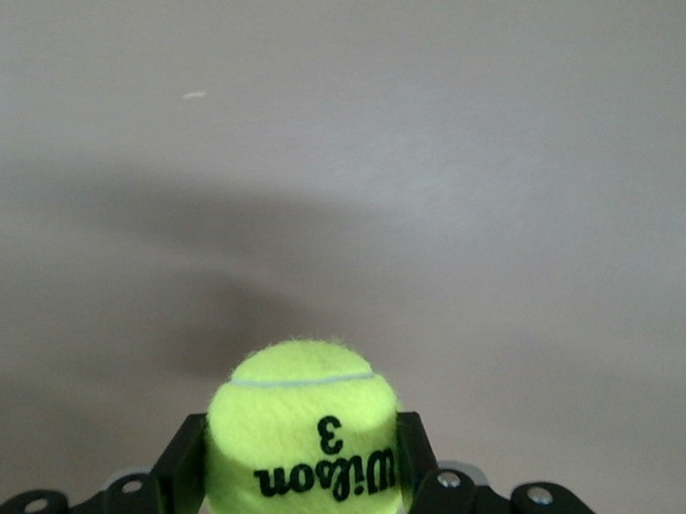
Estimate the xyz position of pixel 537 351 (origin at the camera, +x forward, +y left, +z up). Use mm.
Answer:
(320, -130, -64)

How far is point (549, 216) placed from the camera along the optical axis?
0.31 m

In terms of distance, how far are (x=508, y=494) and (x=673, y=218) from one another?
217 mm

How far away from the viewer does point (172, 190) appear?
29.7 cm

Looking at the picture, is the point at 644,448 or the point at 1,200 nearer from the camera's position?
the point at 1,200

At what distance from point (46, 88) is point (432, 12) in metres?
0.24

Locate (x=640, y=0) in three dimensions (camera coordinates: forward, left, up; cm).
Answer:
(29.4, -18.2, 15.7)

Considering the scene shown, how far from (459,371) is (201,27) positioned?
27.2 centimetres

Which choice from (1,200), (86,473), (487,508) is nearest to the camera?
(487,508)

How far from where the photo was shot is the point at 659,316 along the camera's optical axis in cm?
32.0

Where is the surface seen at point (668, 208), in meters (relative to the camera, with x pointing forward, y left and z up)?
(0.311, -0.211, 0.031)

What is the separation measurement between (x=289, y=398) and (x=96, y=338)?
0.24 m

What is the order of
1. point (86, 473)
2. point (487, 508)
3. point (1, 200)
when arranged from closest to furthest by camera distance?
point (487, 508), point (1, 200), point (86, 473)

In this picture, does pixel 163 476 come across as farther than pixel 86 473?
No

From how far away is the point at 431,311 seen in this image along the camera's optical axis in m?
0.31

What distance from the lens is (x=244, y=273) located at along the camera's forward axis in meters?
0.31

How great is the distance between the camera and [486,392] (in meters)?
0.32

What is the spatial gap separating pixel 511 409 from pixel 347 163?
0.654ft

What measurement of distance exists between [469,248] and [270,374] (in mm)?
212

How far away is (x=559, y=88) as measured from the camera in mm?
299

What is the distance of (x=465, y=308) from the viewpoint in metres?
0.31

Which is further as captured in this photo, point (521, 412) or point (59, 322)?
point (521, 412)

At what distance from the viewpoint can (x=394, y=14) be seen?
0.949 ft
